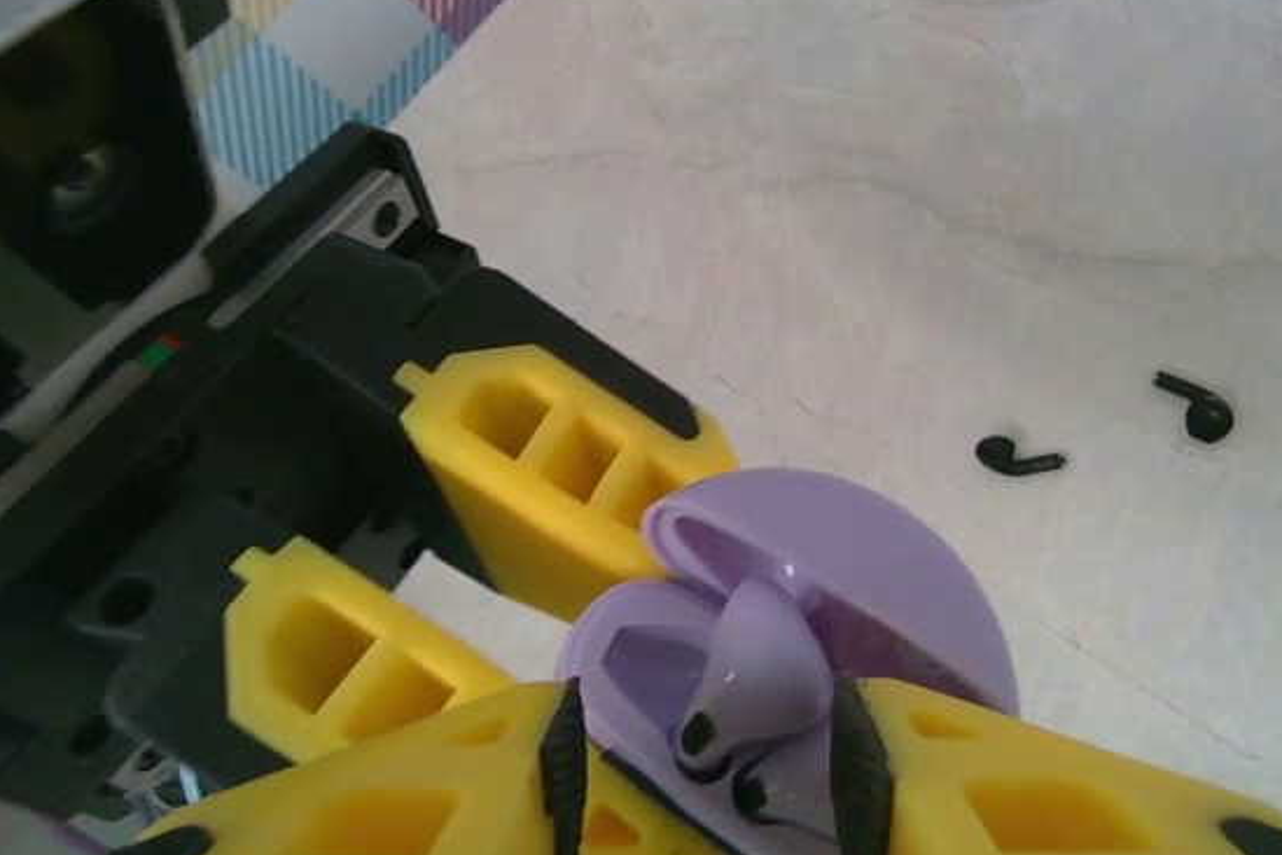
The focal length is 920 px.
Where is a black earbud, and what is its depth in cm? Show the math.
Location: (1208, 414)
Endpoints: (1179, 376), (1221, 437)
Apparent size = √((1221 − 1179)² + (437 − 376)²) = 74 px
True size ≈ 2.7 cm
Distance from the camera = focal length × true size / apparent size = 920 × 2.7 / 74 = 33.6 cm
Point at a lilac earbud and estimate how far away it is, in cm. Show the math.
Location: (767, 680)
Endpoints: (706, 671), (825, 714)
Apparent size = √((825 − 706)² + (714 − 671)²) = 127 px
True size ≈ 1.4 cm
Distance from the camera = focal length × true size / apparent size = 920 × 1.4 / 127 = 10.1 cm
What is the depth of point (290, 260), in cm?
13.1
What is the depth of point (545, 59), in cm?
57.9
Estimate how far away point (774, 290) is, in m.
0.437
